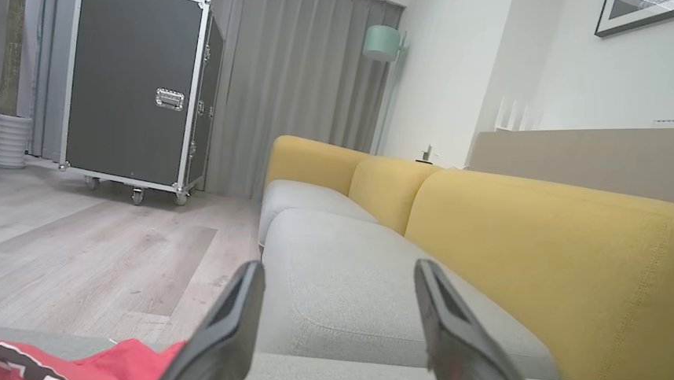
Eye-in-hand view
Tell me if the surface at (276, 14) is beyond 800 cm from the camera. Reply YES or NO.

NO.

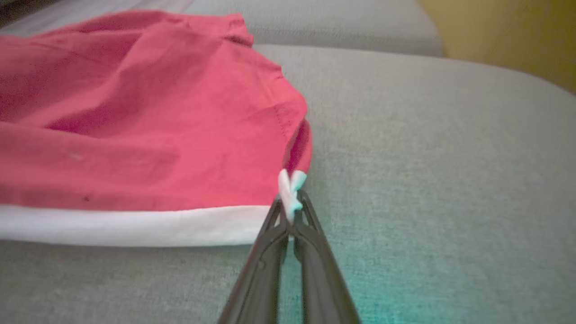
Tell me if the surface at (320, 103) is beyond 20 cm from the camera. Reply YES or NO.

NO.

